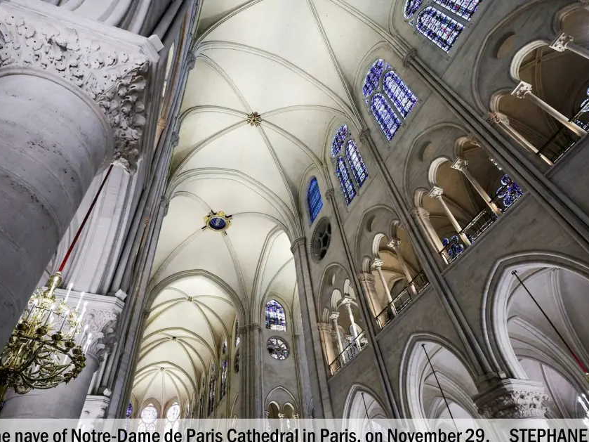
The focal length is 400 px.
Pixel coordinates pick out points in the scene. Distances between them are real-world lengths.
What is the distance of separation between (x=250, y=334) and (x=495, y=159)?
1480cm

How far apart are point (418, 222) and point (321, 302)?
5.51m

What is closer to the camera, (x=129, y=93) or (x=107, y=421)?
(x=129, y=93)

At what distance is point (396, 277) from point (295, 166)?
20.8 ft

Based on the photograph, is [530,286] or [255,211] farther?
[255,211]

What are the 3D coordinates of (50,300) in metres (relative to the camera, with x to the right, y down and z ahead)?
(-2.46, 0.80, 3.84)

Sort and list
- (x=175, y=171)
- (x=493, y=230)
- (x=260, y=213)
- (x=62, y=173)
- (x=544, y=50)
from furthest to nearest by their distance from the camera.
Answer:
(x=260, y=213)
(x=175, y=171)
(x=544, y=50)
(x=493, y=230)
(x=62, y=173)

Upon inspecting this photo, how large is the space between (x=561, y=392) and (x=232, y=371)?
14.4m

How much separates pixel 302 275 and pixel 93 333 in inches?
420

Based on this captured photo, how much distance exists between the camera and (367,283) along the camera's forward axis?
1184 centimetres

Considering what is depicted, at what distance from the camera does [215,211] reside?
19545 mm

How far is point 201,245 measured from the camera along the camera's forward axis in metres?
20.8

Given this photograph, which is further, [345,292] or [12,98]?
[345,292]

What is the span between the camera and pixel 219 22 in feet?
43.6

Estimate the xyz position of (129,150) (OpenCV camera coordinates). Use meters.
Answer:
(-1.26, -0.53, 2.96)

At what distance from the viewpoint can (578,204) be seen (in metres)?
6.31

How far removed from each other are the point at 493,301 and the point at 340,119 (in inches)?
379

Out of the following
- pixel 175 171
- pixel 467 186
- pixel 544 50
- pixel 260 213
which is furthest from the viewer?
pixel 260 213

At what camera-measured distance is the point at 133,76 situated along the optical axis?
277 cm

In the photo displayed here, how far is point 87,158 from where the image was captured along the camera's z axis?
2272 mm

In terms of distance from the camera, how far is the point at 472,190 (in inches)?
528

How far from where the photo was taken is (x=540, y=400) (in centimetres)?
654

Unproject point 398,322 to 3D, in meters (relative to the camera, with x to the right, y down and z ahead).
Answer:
(2.53, 2.49, 9.88)
